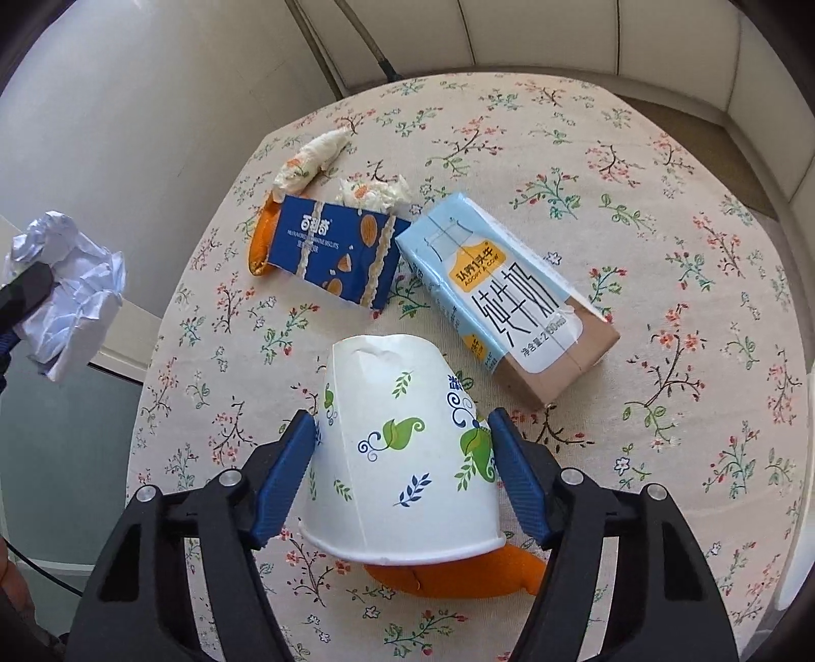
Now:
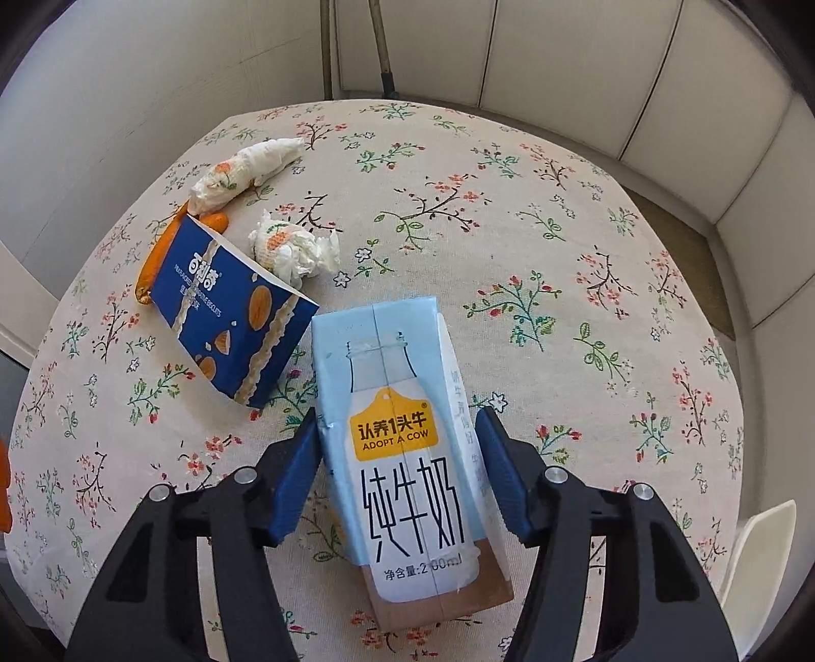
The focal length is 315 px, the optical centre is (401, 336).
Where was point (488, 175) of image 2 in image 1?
[497, 113]
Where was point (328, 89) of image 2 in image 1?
[336, 91]
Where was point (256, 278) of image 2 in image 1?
[361, 212]
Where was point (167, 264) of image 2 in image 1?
[279, 233]
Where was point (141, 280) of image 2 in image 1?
[252, 257]
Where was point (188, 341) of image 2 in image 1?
[313, 277]
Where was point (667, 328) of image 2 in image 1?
[679, 189]
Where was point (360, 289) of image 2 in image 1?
[431, 211]
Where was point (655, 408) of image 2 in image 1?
[685, 248]
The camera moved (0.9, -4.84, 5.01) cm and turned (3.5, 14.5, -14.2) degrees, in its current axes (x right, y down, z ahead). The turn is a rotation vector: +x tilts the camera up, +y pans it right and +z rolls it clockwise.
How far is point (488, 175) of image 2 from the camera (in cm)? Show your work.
Same point in image 1: (497, 113)
Lens distortion: too large to triangulate
Depth ≈ 19.9 cm
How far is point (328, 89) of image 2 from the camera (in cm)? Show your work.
Same point in image 1: (336, 91)
Lens distortion: too large to triangulate
Depth ≈ 53.8 cm
